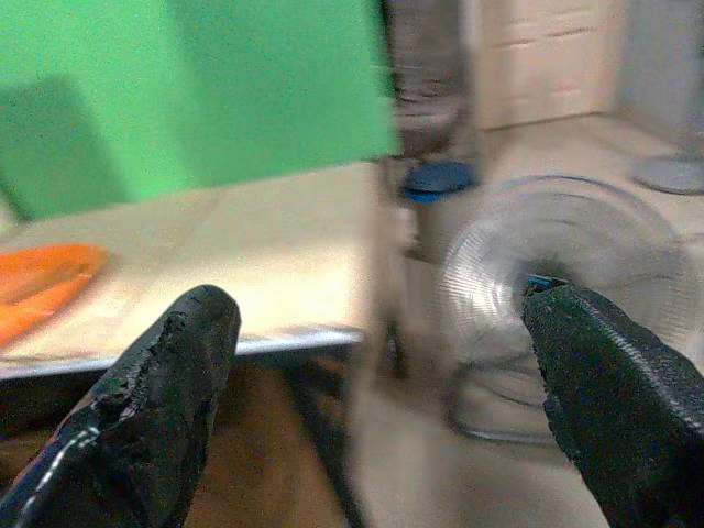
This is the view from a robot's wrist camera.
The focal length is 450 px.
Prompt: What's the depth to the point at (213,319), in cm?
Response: approximately 8.8 cm

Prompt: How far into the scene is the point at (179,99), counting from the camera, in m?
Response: approximately 0.600 m

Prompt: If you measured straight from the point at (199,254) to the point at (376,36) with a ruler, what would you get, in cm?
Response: approximately 33.7 cm

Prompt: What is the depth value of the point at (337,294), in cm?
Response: approximately 36.1 cm

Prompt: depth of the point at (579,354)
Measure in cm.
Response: approximately 8.0 cm

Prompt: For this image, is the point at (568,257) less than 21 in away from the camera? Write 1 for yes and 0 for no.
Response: 0

